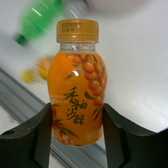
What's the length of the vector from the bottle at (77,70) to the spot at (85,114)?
about 3.8 centimetres
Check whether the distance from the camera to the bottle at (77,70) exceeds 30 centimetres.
no
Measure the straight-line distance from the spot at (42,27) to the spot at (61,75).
about 29.8 centimetres
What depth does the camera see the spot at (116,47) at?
about 29.6 centimetres
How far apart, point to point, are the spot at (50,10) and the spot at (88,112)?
about 31.9 centimetres
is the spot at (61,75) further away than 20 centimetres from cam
no
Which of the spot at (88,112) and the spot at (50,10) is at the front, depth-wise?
the spot at (88,112)
